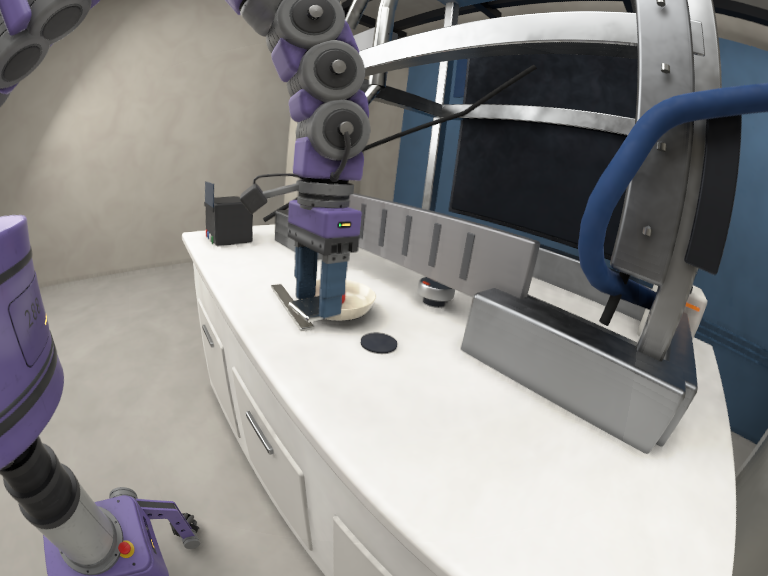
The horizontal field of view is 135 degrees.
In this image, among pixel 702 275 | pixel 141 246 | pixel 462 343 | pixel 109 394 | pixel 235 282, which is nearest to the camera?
pixel 462 343

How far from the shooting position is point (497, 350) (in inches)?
21.56

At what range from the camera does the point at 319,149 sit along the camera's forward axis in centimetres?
31.7

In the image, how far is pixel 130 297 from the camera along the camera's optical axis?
2.257m

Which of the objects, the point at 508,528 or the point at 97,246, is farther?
the point at 97,246

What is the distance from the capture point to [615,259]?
420 millimetres

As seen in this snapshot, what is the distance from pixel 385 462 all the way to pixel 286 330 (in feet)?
1.135

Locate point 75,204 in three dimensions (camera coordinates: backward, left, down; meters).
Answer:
(-2.135, 3.091, -0.837)

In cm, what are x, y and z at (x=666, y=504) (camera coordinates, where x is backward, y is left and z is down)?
(-24.6, -37.9, 29.0)

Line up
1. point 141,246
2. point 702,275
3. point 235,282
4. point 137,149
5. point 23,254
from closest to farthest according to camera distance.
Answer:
point 23,254 → point 235,282 → point 702,275 → point 137,149 → point 141,246

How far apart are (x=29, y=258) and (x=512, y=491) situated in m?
0.696

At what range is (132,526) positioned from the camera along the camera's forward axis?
444mm

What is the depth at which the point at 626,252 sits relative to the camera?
404 mm

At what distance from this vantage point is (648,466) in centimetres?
31.7

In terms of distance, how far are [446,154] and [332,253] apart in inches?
117.62

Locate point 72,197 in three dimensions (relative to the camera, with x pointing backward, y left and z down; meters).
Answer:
(-2.089, 3.106, -0.902)

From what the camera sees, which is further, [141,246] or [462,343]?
[141,246]

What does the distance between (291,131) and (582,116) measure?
8.811 feet

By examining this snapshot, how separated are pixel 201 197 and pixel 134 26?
7.024 feet

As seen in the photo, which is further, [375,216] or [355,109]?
[375,216]

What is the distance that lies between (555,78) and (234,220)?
54.19 inches

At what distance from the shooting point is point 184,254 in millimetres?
3167

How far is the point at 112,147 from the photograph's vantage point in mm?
2222
